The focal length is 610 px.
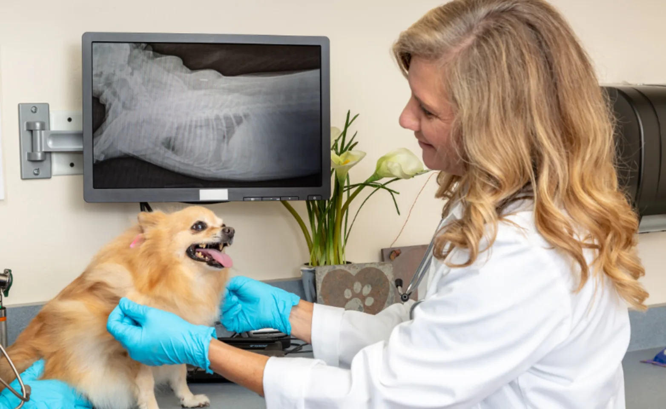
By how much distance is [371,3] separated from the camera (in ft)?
5.97

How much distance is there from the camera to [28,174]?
148cm

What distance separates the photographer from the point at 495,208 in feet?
2.84

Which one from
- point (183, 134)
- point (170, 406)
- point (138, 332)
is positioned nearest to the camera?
point (138, 332)

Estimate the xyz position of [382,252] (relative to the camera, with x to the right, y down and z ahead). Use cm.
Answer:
(15, 14, 186)

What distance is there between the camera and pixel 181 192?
152 cm

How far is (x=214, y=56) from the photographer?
60.6 inches

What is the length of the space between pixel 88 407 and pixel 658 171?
1685mm

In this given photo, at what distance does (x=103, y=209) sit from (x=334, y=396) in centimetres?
94

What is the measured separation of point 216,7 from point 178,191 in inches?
20.3

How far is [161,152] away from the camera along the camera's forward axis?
1.51 m

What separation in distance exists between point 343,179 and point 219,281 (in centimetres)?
56

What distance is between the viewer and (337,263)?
5.68 feet

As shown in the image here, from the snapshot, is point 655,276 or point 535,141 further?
point 655,276

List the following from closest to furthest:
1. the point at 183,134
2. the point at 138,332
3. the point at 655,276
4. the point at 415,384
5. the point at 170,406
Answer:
the point at 415,384
the point at 138,332
the point at 170,406
the point at 183,134
the point at 655,276

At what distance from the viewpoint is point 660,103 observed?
189 cm

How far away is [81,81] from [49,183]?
265 millimetres

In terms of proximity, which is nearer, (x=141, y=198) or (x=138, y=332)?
(x=138, y=332)

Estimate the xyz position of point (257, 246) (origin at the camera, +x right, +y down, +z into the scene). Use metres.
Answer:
(-0.21, 0.12, 1.72)

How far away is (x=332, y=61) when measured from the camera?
1.79 m

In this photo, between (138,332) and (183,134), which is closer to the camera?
(138,332)

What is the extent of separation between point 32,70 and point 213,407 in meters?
0.90

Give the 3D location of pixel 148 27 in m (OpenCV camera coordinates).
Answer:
(-0.47, -0.46, 1.57)
